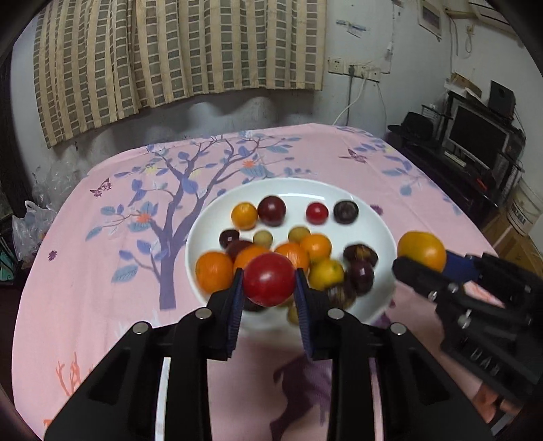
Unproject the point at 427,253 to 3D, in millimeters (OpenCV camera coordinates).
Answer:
(104, 20, 106)

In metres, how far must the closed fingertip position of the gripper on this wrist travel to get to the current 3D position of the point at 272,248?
0.133

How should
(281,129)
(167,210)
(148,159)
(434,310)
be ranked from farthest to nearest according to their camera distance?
(281,129) > (148,159) > (167,210) > (434,310)

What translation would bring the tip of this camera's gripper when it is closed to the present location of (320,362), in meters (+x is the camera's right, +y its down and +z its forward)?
(0.050, 0.099, 0.033)

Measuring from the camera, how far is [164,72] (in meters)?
0.555

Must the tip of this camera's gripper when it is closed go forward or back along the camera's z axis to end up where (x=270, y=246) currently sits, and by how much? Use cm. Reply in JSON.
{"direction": "forward", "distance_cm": 11.9}

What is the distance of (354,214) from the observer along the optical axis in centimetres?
27.6

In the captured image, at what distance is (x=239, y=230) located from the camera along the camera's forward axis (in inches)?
11.21

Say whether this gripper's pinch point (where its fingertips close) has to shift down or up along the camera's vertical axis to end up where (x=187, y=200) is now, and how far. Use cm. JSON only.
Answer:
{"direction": "up", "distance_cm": 7.3}

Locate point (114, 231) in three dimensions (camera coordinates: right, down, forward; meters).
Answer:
(-0.257, 0.013, 0.280)

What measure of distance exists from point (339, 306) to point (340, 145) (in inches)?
18.09

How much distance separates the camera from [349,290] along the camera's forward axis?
174 millimetres

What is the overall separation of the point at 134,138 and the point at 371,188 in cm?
101.2

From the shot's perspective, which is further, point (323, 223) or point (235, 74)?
point (235, 74)

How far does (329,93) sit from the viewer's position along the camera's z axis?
88.3 centimetres

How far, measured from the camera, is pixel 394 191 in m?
0.362

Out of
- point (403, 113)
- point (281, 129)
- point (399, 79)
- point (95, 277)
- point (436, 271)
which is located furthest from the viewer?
point (403, 113)

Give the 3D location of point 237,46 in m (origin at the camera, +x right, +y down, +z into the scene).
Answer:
(-0.126, -0.707, 0.604)

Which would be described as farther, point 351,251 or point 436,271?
point 351,251

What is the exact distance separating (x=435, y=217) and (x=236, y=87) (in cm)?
83.4

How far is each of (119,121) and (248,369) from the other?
3.550 feet

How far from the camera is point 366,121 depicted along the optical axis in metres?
1.000

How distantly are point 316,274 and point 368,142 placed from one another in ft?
1.631

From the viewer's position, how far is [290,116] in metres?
0.942

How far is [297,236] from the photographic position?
24.6 centimetres

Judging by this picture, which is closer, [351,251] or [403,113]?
[351,251]

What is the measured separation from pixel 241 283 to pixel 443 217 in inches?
15.58
